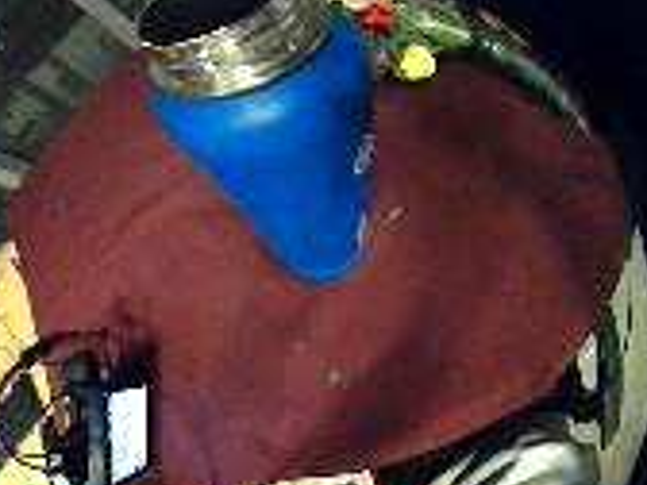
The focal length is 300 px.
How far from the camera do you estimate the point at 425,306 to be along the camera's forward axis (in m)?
0.342

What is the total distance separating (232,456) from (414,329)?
0.849ft

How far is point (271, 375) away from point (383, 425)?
139 mm

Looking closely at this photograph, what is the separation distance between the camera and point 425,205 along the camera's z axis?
376 mm

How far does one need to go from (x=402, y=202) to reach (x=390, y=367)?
0.183 m

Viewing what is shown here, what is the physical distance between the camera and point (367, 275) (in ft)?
1.171

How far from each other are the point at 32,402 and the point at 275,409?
656mm

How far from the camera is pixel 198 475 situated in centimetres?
28.9

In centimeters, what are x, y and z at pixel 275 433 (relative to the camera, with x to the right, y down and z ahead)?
(-3.9, 21.5, 30.5)

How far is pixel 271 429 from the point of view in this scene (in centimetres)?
30.7

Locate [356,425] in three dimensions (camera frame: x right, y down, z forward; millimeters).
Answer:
(51, 190, 306)

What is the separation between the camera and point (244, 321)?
0.350 meters

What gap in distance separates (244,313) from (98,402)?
0.204m

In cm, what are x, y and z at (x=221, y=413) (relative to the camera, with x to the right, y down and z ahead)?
(-11.0, 20.7, 31.4)

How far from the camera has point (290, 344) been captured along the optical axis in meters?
0.337

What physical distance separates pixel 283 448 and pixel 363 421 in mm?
98

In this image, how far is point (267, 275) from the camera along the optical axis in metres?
0.367

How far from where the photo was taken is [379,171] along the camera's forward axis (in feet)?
1.286
